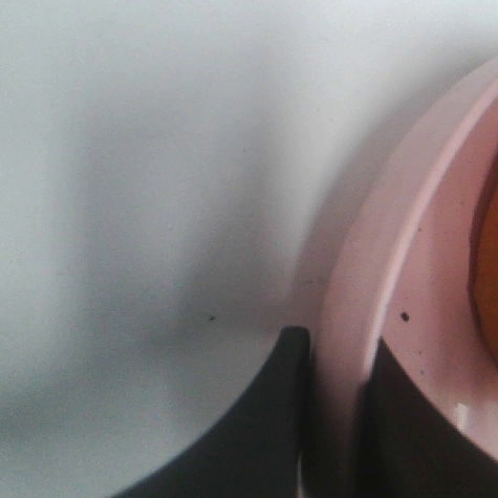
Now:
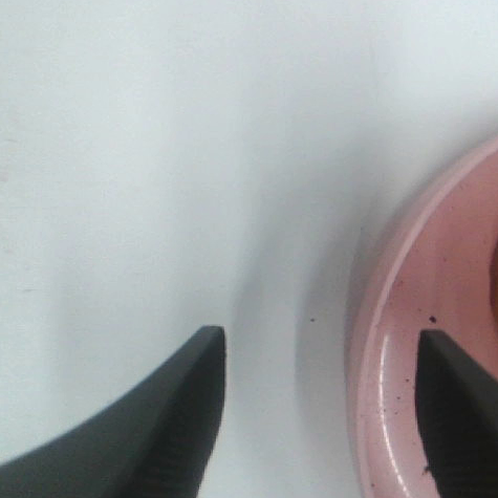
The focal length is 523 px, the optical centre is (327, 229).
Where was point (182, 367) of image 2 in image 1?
on the gripper
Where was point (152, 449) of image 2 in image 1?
on the gripper
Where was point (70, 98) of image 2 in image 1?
out of view
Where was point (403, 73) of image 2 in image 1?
out of view
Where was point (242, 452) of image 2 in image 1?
out of view
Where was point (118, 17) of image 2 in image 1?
out of view
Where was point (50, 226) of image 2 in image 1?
out of view
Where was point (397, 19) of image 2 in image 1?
out of view
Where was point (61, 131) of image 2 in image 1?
out of view
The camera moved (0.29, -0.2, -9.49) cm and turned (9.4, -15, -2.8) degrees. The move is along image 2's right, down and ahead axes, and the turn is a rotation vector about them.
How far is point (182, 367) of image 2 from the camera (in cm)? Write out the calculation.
Same point in image 1: it moves with the camera, so can't triangulate
Depth ≈ 9.8 cm
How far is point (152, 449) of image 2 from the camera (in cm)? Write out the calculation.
Same point in image 1: it moves with the camera, so can't triangulate
Depth ≈ 7.5 cm
